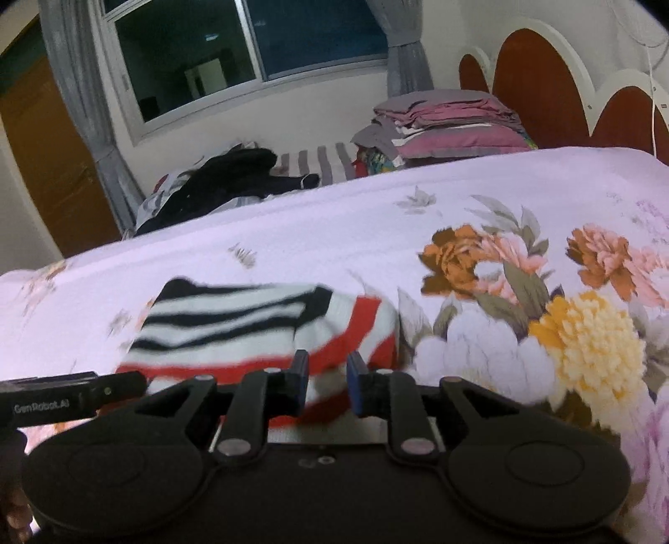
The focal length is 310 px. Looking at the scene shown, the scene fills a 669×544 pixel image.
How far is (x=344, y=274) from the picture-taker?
12.08 inches

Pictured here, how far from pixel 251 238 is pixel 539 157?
47.3 cm

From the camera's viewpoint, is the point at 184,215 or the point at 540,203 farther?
the point at 184,215

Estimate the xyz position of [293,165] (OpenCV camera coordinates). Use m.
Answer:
(-0.163, -0.592, 1.472)

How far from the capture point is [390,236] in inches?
13.25

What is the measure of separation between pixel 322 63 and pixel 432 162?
1165 mm

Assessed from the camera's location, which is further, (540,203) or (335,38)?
(335,38)

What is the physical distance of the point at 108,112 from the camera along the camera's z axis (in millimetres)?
1368

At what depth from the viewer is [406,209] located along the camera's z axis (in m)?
0.368

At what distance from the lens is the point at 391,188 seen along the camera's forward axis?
41.5 cm

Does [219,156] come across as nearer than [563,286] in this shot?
No

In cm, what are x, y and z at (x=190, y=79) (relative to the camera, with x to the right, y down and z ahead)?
(-81.2, -121.7, 142.9)

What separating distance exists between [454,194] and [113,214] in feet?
6.698

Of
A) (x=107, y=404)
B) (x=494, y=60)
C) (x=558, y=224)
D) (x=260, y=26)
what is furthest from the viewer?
(x=260, y=26)

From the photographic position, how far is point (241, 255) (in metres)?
0.375

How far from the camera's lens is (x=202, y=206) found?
1.061 metres

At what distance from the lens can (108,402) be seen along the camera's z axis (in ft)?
0.458

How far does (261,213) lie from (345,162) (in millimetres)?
1036

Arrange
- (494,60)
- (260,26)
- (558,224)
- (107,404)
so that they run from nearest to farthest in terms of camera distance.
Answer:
1. (107,404)
2. (558,224)
3. (494,60)
4. (260,26)

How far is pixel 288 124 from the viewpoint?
63.11 inches

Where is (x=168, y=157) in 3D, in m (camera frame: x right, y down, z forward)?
(-0.978, -0.784, 1.635)

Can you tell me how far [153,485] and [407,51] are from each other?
186.4cm

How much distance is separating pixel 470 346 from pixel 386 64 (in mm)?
1794
